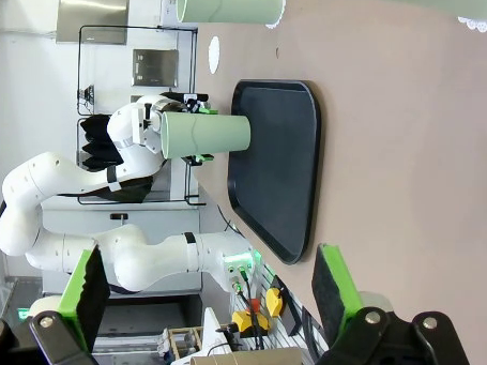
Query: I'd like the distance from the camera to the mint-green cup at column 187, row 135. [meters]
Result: 0.698m
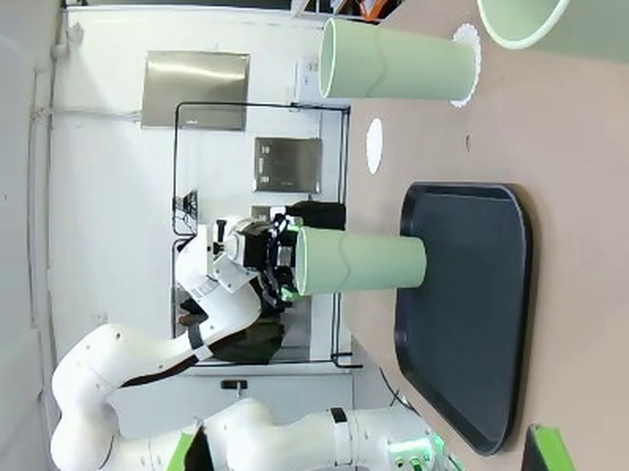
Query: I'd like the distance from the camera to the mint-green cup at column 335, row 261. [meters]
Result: 0.688m
